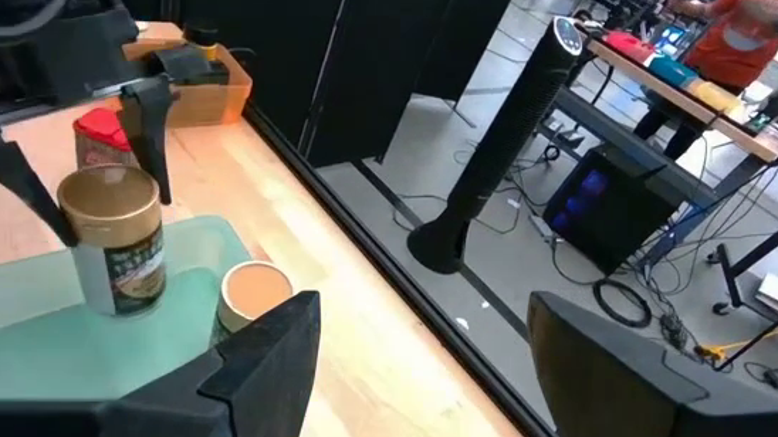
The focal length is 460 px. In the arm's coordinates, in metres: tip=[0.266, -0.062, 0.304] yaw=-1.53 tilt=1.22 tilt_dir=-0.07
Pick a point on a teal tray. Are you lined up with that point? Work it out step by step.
Teal tray: pixel (9, 311)
Where the gripper would land, going straight down: below the picture
Error right in the picture ≈ -0.238 m
Error up in the picture ≈ 0.160 m
Picture right, in the arm's axes = (cos(yaw), sin(yaw)) = (cos(-1.53), sin(-1.53)) = (0.041, -0.999)
Picture up, in the arm's axes = (-sin(yaw), cos(yaw)) = (0.999, 0.041)
Move = error right * picture right + error up * picture up = -0.238 * (0.041, -0.999) + 0.160 * (0.999, 0.041) = (0.150, 0.244) m
Goal = tip + move = (0.266, -0.062) + (0.150, 0.244) = (0.416, 0.182) m
Distance to move = sqrt(0.150^2 + 0.244^2) = 0.286 m
Lined up (within 0.02 m)? 0.286 >= 0.02, so no
